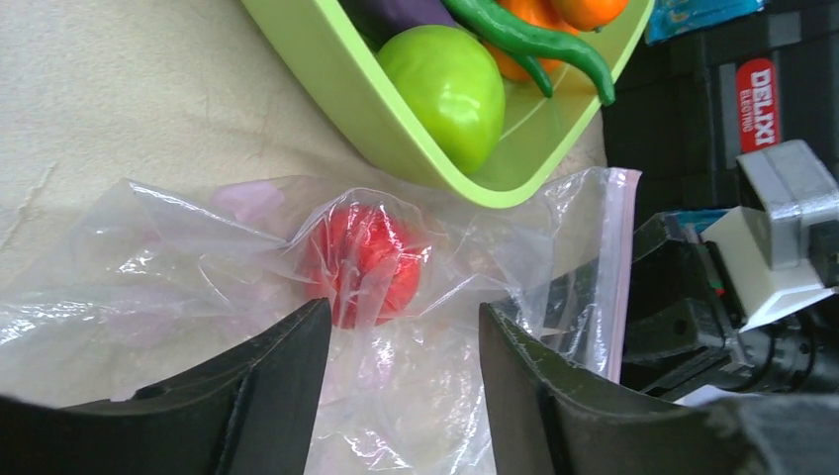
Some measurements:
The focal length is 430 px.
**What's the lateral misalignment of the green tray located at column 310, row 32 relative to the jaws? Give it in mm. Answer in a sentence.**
The left/right gap between the gripper fingers and the green tray measures 37 mm left.

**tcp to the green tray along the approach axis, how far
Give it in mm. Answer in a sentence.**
The green tray lies ahead of the gripper tips, along the gripper axis, by 86 mm.

